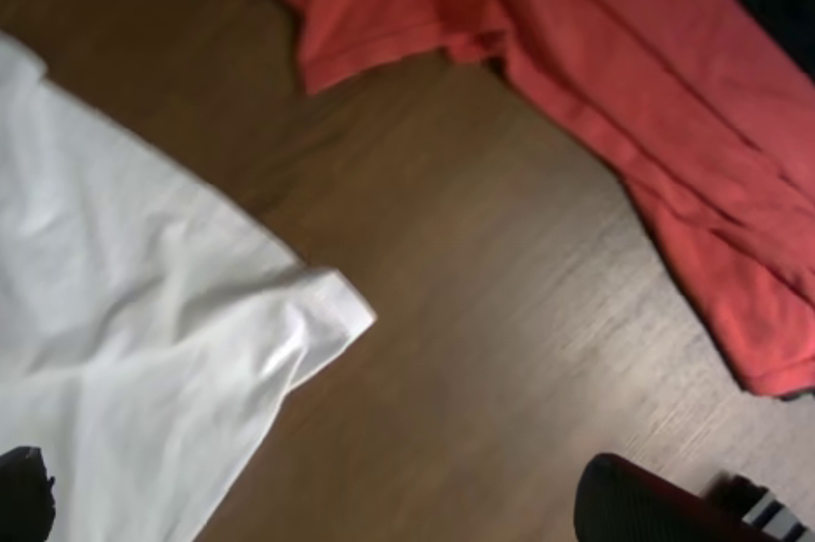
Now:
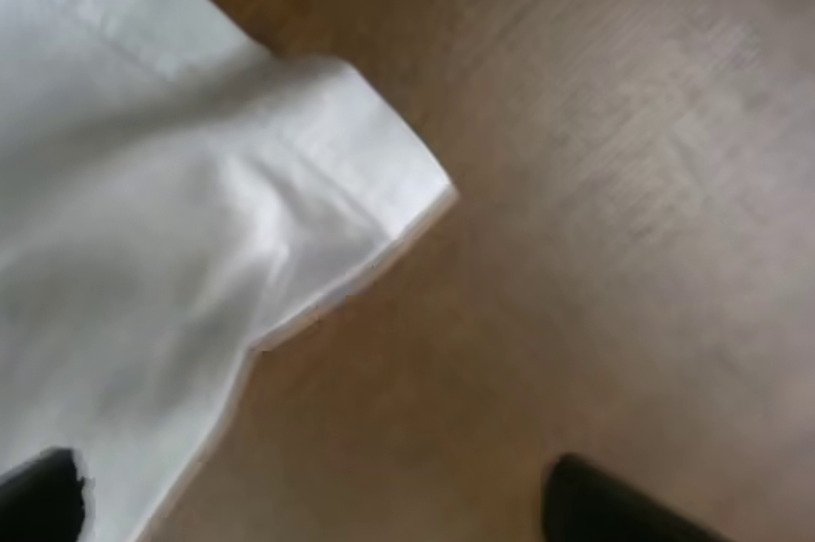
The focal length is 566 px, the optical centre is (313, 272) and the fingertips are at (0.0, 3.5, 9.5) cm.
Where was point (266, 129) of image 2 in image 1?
[301, 292]
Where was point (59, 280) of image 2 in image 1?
[202, 360]
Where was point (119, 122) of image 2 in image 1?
[241, 288]
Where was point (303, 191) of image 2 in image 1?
[315, 318]
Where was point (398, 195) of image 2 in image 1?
[352, 320]
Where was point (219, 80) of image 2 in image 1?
[284, 273]
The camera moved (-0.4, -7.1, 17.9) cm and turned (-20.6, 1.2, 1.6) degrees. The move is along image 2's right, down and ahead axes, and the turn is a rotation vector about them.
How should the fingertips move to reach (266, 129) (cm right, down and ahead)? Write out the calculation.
Match in image 1: (301, 292)
Lens distortion: small
Without the rotation = (301, 292) rotated by (20.6, -1.2, -1.6) degrees = (286, 82)
Disparity in y = 82 − 129 = -47 px
Pixels from centre = 82 − 272 = -190 px
Depth = (focal length × move down − pixels from centre × move ahead) / disparity = (566 × (-7.1) − (-190) × 17.9) / (-47) = (-4018.6 − (-3401)) / (-47) = -617.6 / (-47) = 13.1 cm
Right of the camera = (x − centre x) × depth / focal length = (266 − 313) × 13.1 / 566 = -1.1 cm
Down from the camera = (y − centre y) × depth / focal length = (129 − 272) × 13.1 / 566 = -3.3 cm
Offset = (right, down, depth) − fingertips = (-1.1, -3.3, 13.1) − (0.0, 3.5, 9.5) = (-1.1, -6.8, 3.6) cm
If I closed now, would that point be between the fingertips? no
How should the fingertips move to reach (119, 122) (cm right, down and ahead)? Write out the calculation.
Match in image 1: (241, 288)
Lens distortion: small
Without the rotation = (241, 288) rotated by (20.6, -1.2, -1.6) degrees = (222, 79)
Disparity in x = 222 − 119 = 103 px
Pixels from centre = 222 − 313 = -91 px
Depth = (focal length × move right − pixels from centre × move ahead) / disparity = (566 × (-0.4) − (-91) × 17.9) / 103 = (-226.4 − (-1628.9)) / 103 = 1402.5 / 103 = 13.6 cm
Right of the camera = (x − centre x) × depth / focal length = (119 − 313) × 13.6 / 566 = -4.7 cm
Down from the camera = (y − centre y) × depth / focal length = (122 − 272) × 13.6 / 566 = -3.6 cm
Offset = (right, down, depth) − fingertips = (-4.7, -3.6, 13.6) − (0.0, 3.5, 9.5) = (-4.7, -7.1, 4.1) cm
If I closed now, would that point be between the fingertips? no
